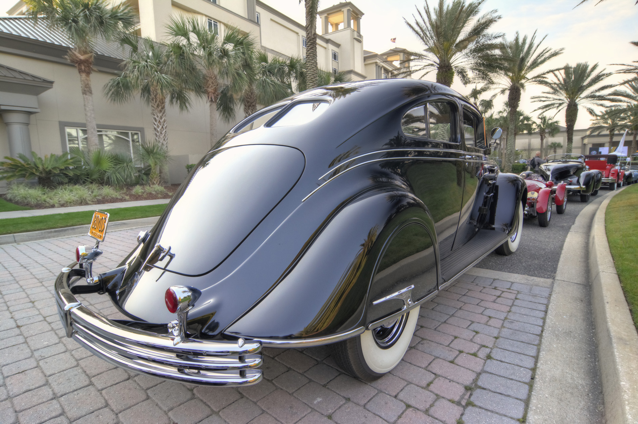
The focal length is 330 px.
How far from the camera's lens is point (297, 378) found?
7.15ft

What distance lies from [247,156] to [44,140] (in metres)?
13.7

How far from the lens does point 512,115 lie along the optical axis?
2164cm

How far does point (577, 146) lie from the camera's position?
5497 centimetres

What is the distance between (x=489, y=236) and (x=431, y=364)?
1865 millimetres

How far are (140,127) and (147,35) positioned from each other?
18.6ft

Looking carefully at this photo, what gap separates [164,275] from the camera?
6.32ft

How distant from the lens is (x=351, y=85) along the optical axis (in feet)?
8.85

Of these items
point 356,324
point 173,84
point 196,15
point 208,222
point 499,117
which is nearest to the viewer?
point 356,324

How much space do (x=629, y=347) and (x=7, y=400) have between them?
3.81m

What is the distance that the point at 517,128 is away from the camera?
41.8 metres

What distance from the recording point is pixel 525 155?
171ft

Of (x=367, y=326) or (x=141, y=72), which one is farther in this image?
(x=141, y=72)

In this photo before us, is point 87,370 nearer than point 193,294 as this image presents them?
No

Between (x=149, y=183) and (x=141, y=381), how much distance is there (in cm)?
1163

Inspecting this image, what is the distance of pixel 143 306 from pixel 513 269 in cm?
409

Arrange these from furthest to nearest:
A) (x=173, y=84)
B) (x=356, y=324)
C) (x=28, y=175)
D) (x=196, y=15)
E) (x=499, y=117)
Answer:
(x=499, y=117)
(x=196, y=15)
(x=173, y=84)
(x=28, y=175)
(x=356, y=324)

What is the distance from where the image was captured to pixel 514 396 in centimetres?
195

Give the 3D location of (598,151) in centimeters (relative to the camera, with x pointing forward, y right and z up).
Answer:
(2728, 2278, 490)

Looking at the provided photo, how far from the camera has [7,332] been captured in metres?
2.73

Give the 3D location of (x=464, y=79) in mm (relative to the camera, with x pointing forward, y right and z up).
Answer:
(18609, 8074, 7393)

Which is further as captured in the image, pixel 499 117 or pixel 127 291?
pixel 499 117

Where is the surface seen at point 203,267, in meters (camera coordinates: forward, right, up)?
(1.83, -0.63, -0.30)
